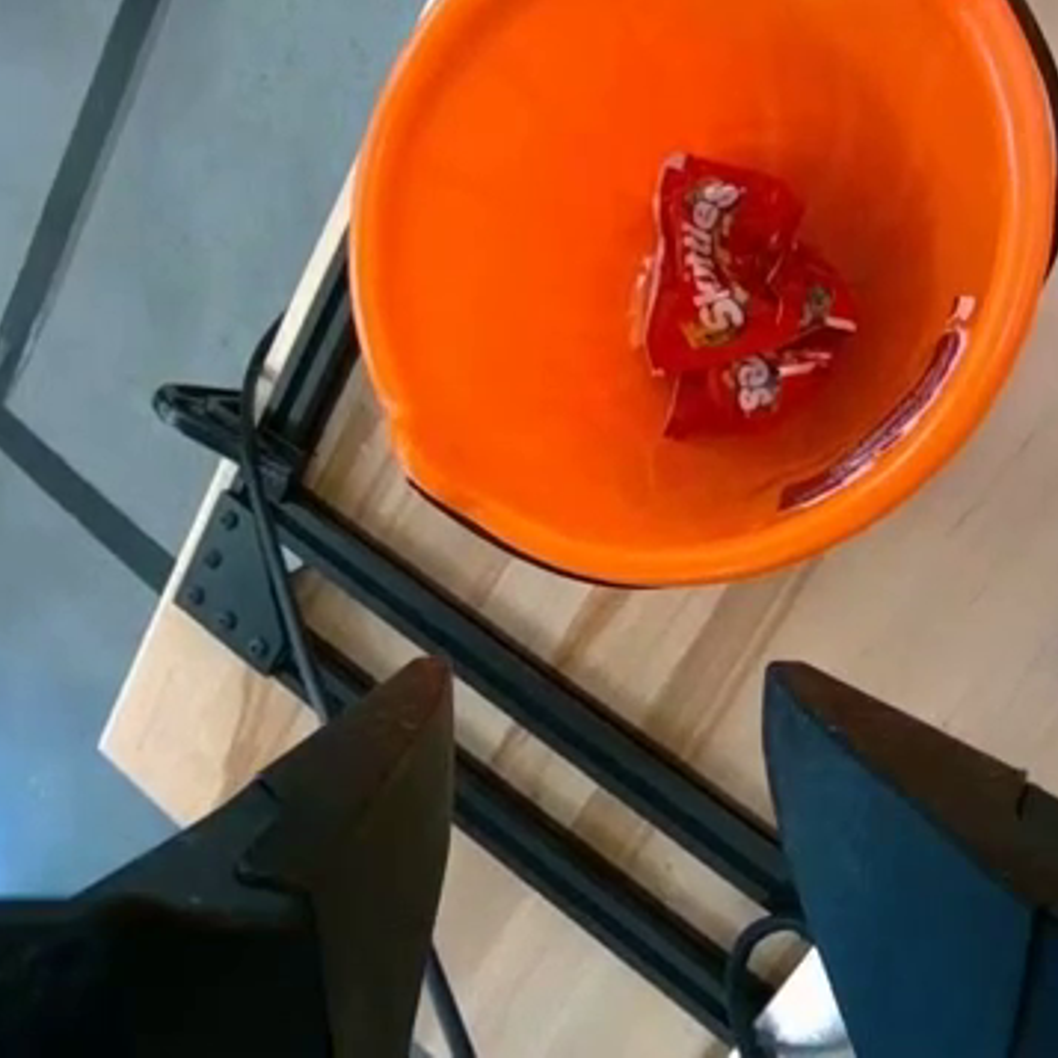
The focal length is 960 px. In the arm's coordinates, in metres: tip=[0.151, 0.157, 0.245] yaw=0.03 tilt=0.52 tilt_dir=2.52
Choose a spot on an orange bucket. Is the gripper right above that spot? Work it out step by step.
Orange bucket: pixel (517, 288)
Where the gripper would land: (852, 558)
Offset right in the image ≈ -0.092 m
Offset up in the image ≈ 0.088 m
Image right, in the arm's axes = (cos(yaw), sin(yaw)) = (cos(0.03), sin(0.03)) = (1.000, 0.030)
Image up, in the arm's axes = (-sin(yaw), cos(yaw)) = (-0.030, 1.000)
Move = offset right × image right + offset up × image up = -0.092 × (1.000, 0.030) + 0.088 × (-0.030, 1.000) = (-0.095, 0.085) m
Goal = tip + move = (0.151, 0.157) + (-0.095, 0.085) = (0.056, 0.242) m
Distance to move = √((-0.095)² + 0.085²) = 0.127 m
Lined up (within 0.02 m)? 0.127 ≥ 0.02, so no
